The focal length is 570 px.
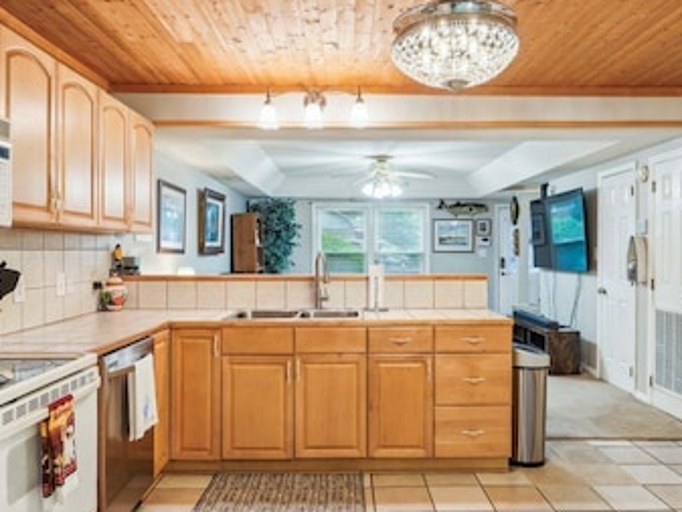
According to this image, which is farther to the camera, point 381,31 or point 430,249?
point 430,249

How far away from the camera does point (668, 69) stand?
3373 millimetres

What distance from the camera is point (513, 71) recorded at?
3463 millimetres

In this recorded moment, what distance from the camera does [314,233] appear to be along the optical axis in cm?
908

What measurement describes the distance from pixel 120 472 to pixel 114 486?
0.06m

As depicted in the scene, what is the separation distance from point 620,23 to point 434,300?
1.91 meters

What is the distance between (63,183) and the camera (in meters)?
2.57

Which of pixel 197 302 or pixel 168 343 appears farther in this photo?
pixel 197 302

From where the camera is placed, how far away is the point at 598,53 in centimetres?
310

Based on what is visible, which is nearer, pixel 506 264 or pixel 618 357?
pixel 618 357

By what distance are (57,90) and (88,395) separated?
137 centimetres

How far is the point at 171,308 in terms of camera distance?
12.2 ft

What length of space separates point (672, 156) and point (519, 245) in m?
3.97

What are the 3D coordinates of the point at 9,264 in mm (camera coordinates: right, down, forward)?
(-1550, 34, 2712)

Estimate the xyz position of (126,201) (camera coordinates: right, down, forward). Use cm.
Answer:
(-122, -32, 327)

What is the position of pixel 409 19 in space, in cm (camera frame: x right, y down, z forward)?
(25, -86, 204)

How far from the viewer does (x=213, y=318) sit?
10.8ft

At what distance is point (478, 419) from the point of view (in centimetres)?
323

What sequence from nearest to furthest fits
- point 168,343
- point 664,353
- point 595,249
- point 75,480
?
point 75,480 → point 168,343 → point 664,353 → point 595,249

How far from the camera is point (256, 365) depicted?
10.5ft

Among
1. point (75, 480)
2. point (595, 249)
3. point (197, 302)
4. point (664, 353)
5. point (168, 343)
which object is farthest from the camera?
point (595, 249)

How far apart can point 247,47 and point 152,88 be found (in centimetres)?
105

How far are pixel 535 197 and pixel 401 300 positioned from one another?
15.3ft
